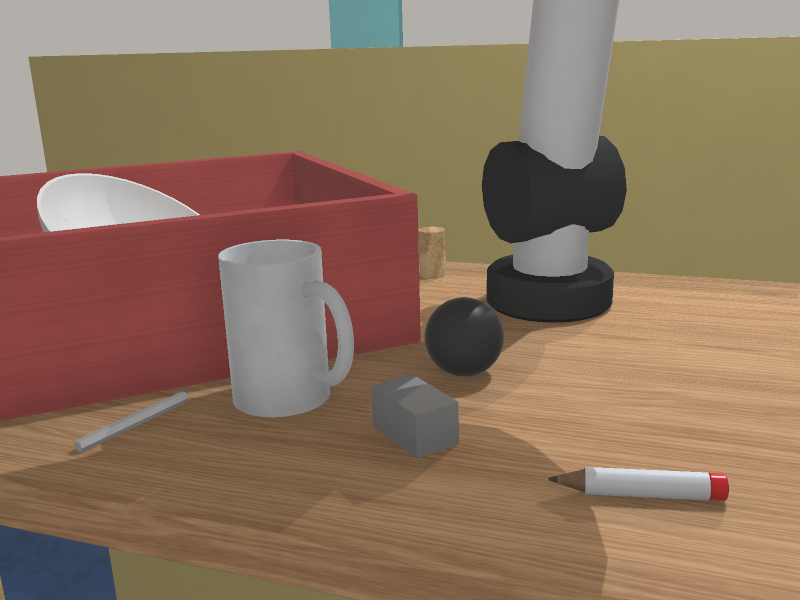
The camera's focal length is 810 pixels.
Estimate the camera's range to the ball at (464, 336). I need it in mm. 553 millimeters
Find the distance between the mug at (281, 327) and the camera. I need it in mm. 513 millimeters
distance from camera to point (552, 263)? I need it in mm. 692 millimeters
